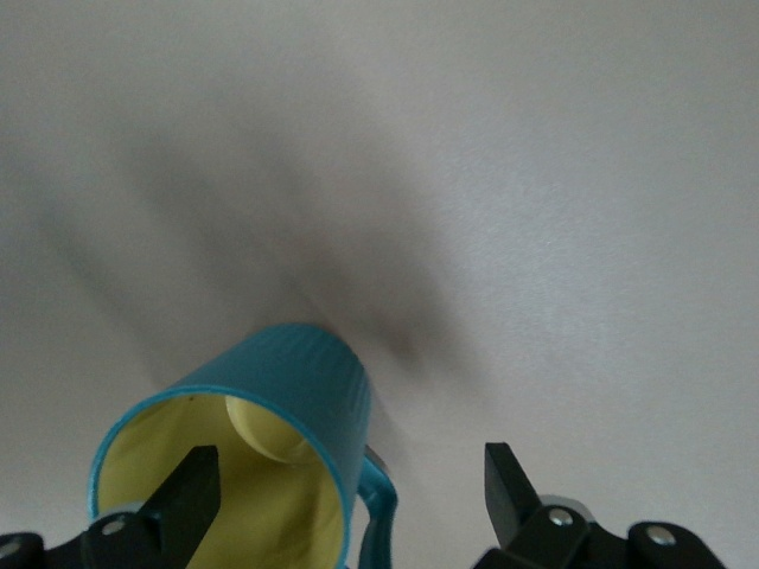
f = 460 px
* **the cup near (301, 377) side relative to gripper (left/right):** Left.
